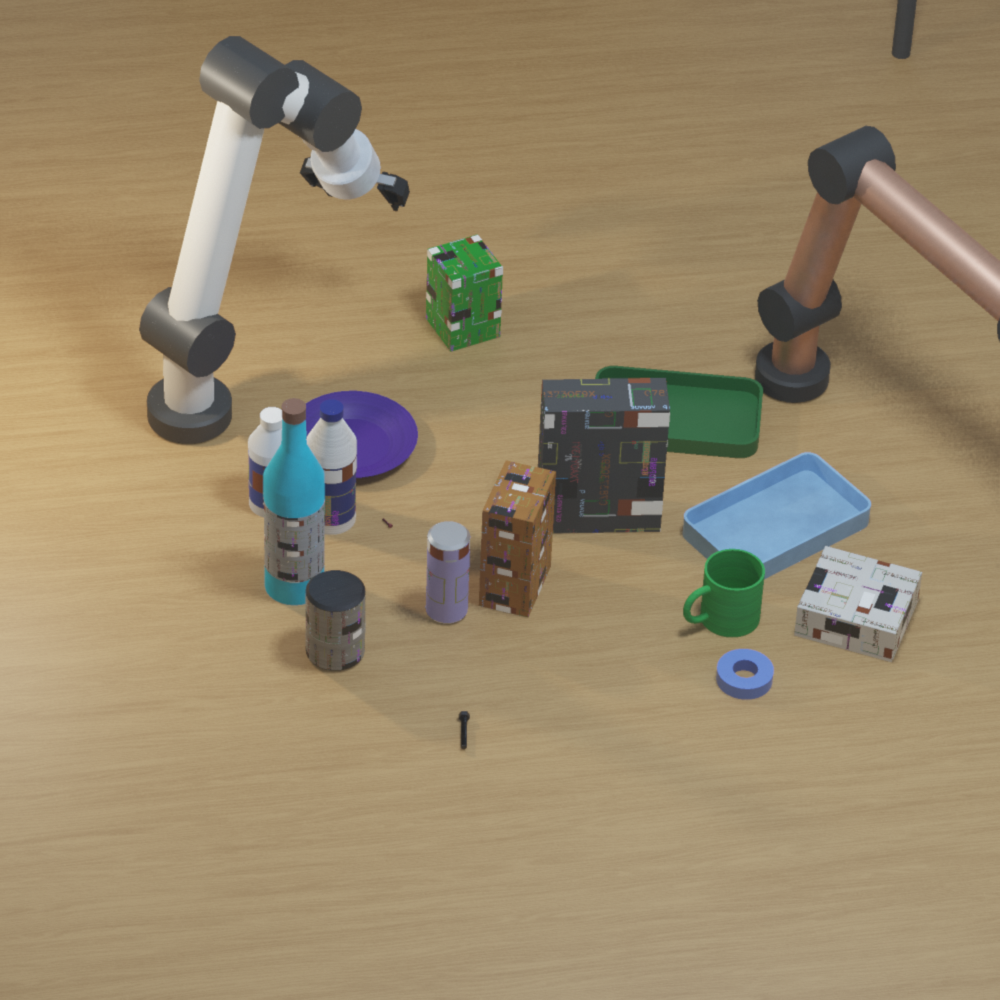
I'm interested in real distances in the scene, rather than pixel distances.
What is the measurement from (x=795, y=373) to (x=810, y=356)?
0.03 meters

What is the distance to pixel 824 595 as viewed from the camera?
5133mm

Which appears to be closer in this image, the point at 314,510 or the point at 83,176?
the point at 314,510

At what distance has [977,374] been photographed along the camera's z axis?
5536 millimetres

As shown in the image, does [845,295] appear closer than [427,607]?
No

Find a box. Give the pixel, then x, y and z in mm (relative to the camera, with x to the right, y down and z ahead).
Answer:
(464,292), at (-48, -278, 5476)

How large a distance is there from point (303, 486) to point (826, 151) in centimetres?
78.9

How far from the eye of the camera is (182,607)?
5155 millimetres

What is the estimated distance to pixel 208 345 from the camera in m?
5.29

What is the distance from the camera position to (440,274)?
18.001ft

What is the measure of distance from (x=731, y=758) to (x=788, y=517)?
443 mm

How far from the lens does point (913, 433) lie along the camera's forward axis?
5443 mm

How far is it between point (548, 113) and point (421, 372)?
0.61 metres

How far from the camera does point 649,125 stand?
5.92m

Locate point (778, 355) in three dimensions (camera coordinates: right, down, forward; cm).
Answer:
(37.2, -19.3, 546.3)

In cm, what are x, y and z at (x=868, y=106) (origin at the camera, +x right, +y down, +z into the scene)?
(53.8, -57.5, 597.4)

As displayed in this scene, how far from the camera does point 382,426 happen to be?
5.41 m

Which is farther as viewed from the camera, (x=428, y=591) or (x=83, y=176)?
(x=83, y=176)
